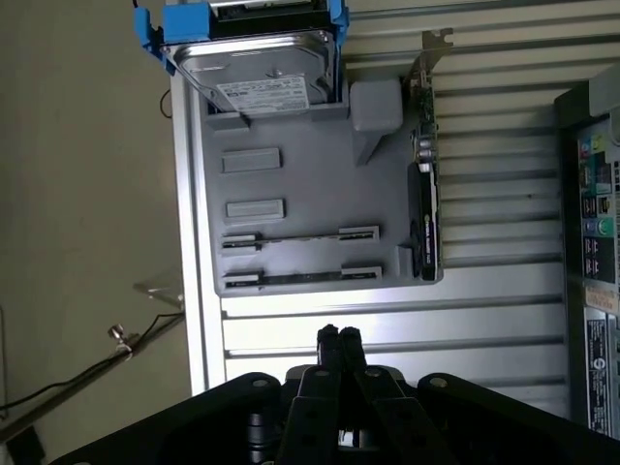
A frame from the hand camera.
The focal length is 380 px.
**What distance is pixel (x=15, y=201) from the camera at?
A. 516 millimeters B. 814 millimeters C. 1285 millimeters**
C.

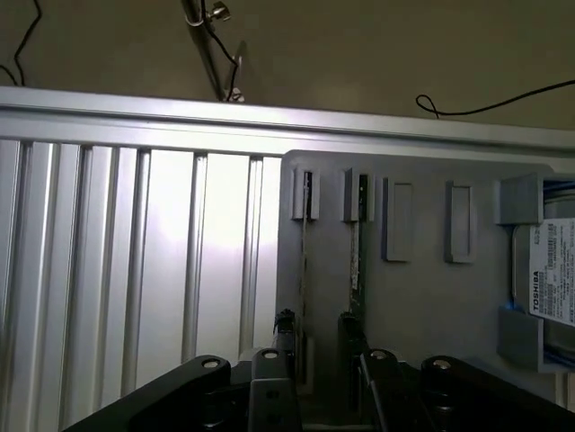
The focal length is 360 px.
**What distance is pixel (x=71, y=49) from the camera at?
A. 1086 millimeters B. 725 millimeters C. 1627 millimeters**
A.

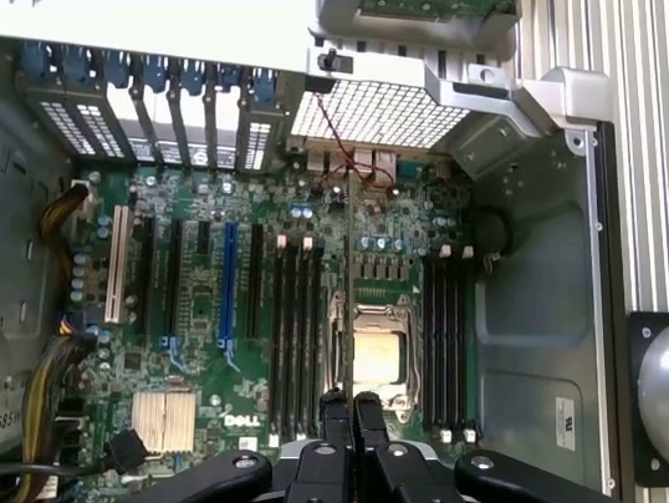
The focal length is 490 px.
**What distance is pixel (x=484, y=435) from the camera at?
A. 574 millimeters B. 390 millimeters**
B.

